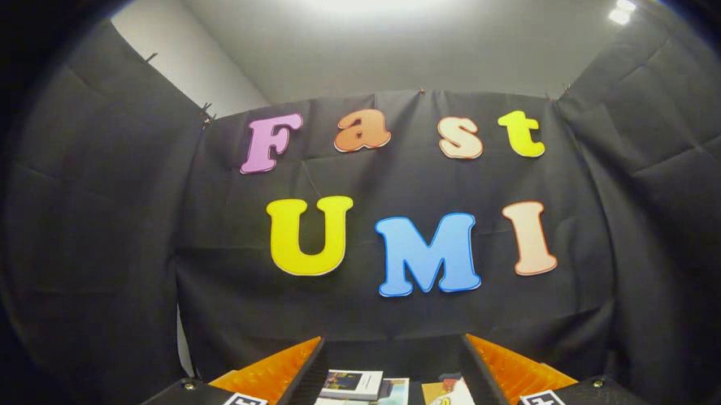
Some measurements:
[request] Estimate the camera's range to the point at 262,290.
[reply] 91.5 centimetres
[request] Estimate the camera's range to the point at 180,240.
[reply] 99.7 centimetres
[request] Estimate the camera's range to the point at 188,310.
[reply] 89.8 centimetres
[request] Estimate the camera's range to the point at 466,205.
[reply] 92.0 centimetres
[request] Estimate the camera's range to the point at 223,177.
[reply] 112.9 centimetres
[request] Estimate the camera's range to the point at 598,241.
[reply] 68.9 centimetres
